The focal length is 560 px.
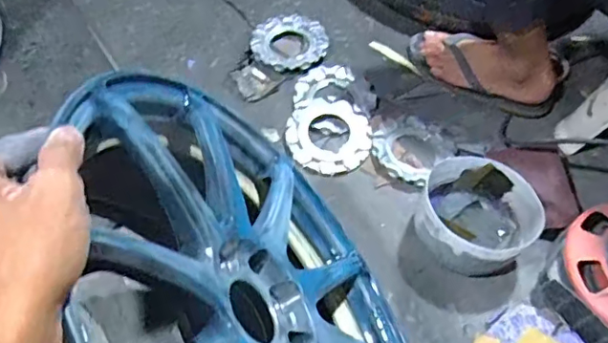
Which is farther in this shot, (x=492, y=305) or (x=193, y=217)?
(x=492, y=305)

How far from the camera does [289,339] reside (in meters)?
0.484

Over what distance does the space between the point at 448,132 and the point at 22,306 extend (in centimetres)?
79.1

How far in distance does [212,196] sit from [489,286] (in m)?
0.491

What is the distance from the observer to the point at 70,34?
0.968 m

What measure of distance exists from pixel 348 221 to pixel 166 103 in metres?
0.391

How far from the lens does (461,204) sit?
0.805 m

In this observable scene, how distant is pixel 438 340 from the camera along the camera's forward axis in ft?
2.444

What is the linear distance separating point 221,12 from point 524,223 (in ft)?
2.093

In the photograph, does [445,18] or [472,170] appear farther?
[445,18]

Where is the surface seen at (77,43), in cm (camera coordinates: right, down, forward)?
(-39.2, -22.2, 96.0)

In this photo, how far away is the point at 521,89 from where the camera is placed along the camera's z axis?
91.2cm

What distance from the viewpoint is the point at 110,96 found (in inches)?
15.65

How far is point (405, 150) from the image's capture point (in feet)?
2.937

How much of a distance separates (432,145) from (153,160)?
1.928ft

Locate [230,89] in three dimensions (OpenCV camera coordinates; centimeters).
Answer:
(-12.4, -13.9, 93.9)

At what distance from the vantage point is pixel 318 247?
0.639 m

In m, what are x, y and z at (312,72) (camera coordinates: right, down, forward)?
(0.014, -0.171, 0.958)

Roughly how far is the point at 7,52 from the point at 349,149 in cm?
59.6

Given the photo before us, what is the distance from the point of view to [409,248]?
0.805m

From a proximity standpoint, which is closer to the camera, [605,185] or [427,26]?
[605,185]

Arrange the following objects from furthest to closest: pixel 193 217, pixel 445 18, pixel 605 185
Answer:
1. pixel 445 18
2. pixel 605 185
3. pixel 193 217

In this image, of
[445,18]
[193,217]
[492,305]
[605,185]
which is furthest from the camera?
[445,18]
